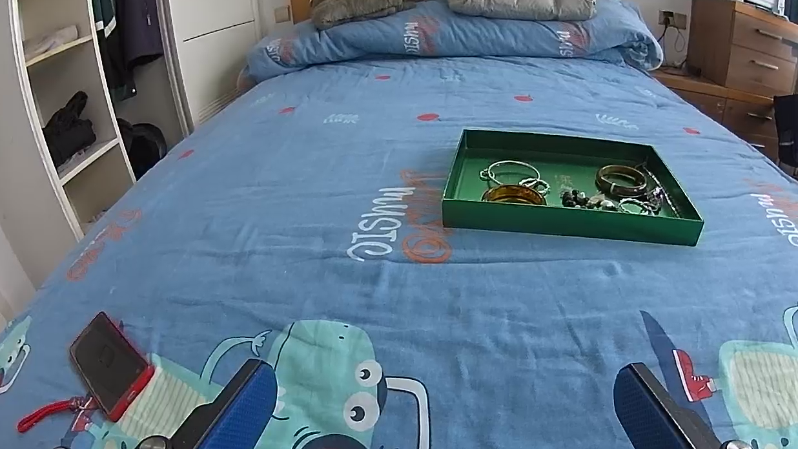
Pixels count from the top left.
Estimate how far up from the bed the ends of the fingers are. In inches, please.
I'd estimate 6in.

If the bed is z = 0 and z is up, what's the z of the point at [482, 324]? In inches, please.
Its height is 0in.

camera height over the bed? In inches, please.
It's 10in up.

